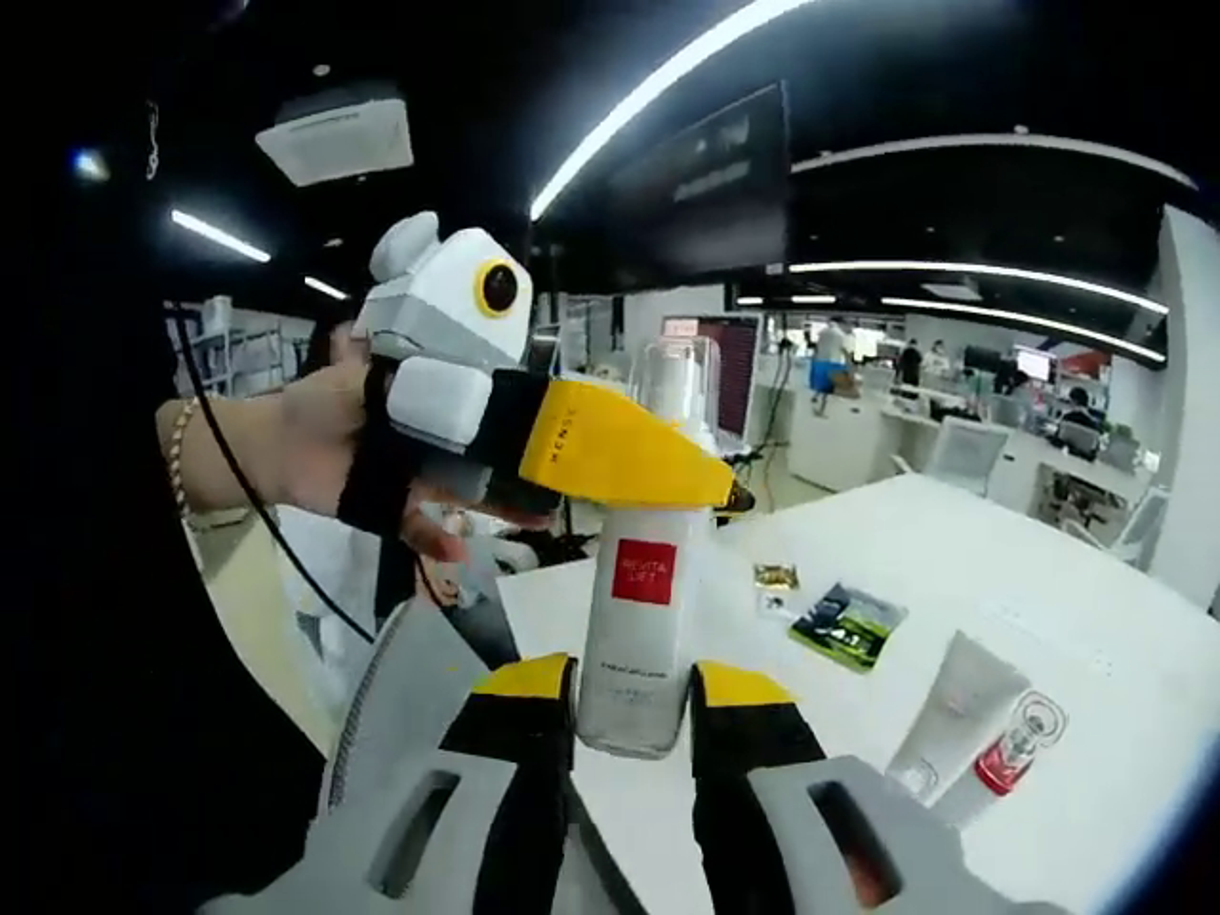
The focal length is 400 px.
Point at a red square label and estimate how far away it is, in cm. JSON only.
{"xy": [641, 563], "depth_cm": 9.6}
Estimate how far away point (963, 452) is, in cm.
139.8
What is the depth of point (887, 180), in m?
2.134
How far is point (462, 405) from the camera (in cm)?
10.0
